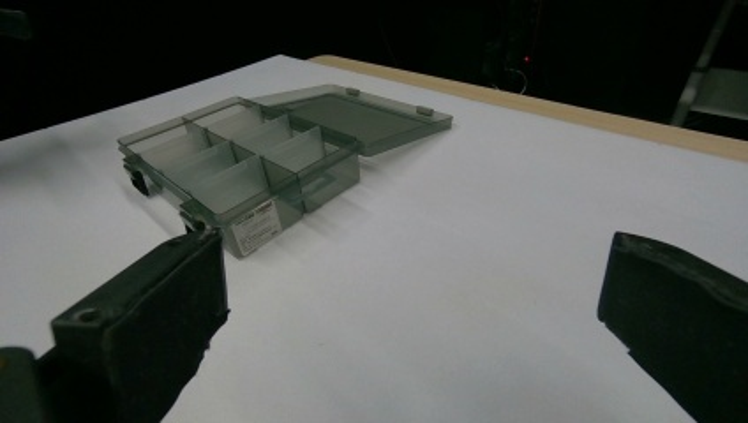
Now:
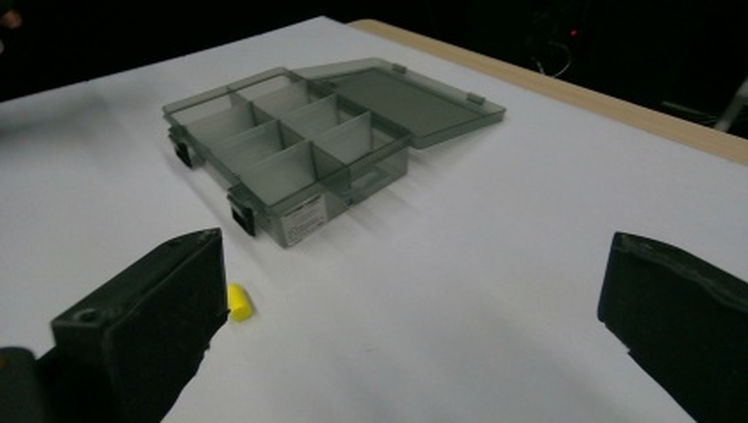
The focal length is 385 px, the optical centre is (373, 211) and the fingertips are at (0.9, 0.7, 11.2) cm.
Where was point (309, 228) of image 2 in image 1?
[263, 237]
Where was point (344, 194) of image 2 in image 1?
[293, 199]
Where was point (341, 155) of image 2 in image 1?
[291, 166]
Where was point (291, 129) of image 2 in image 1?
[244, 147]
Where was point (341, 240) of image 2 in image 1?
[296, 247]
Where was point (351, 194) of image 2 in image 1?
[301, 198]
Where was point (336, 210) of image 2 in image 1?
[289, 219]
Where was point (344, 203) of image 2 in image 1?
[297, 211]
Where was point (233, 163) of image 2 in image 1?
[185, 182]
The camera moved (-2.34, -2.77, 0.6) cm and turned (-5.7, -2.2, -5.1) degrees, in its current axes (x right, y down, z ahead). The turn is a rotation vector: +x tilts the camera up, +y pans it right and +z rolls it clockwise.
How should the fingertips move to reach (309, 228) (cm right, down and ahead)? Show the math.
Match in image 1: (263, 237)
Lens distortion: small
With the camera's turn undone = (263, 237) rotated by (5.7, 2.2, 5.1) degrees = (279, 190)
Disparity in y = 190 − 228 = -38 px
Pixels from centre = 190 − 211 = -21 px
Depth = (focal length × move down − pixels from centre × move ahead) ÷ disparity = (385 × (-2.77) − (-21) × 0.6) ÷ (-38) = (-1066.45 − (-12.6)) ÷ (-38) = -1053.85 ÷ (-38) = 27.7 cm
Right of the camera = (x − centre x) × depth ÷ focal length = (309 − 373) × 27.7 ÷ 385 = -4.6 cm
Down from the camera = (y − centre y) × depth ÷ focal length = (228 − 211) × 27.7 ÷ 385 = 1.2 cm
From the fingertips = (right, down, depth) − fingertips = (-4.6, 1.2, 27.7) − (0.9, 0.7, 11.2) = (-5.5, 0.5, 16.5) cm
Between the fingers? no
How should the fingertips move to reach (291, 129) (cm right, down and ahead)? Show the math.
Match in image 1: (244, 147)
Lens distortion: small
With the camera's turn undone = (244, 147) rotated by (5.7, 2.2, 5.1) degrees = (265, 97)
Disparity in y = 97 − 129 = -32 px
Pixels from centre = 97 − 211 = -114 px
Depth = (focal length × move down − pixels from centre × move ahead) ÷ disparity = (385 × (-2.77) − (-114) × 0.6) ÷ (-32) = (-1066.45 − (-68.4)) ÷ (-32) = -998.05 ÷ (-32) = 31.2 cm
Right of the camera = (x − centre x) × depth ÷ focal length = (291 − 373) × 31.2 ÷ 385 = -6.6 cm
Down from the camera = (y − centre y) × depth ÷ focal length = (129 − 211) × 31.2 ÷ 385 = -6.6 cm
From the fingertips = (right, down, depth) − fingertips = (-6.6, -6.6, 31.2) − (0.9, 0.7, 11.2) = (-7.5, -7.3, 20.0) cm
Between the fingers? no
